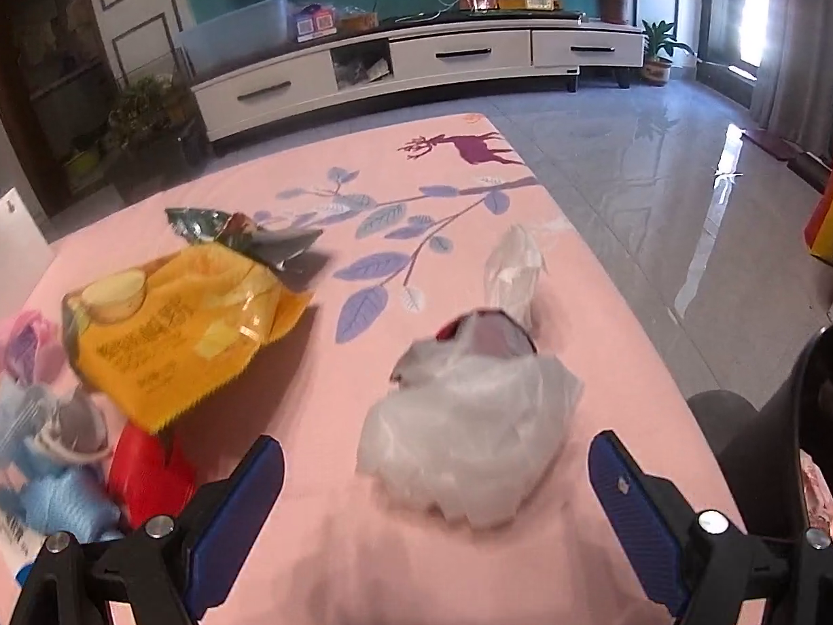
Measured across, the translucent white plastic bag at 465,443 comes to 0.06 m.
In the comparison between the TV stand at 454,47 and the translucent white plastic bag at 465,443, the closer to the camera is the translucent white plastic bag.
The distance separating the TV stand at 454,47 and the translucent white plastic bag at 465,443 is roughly 1.81 m.
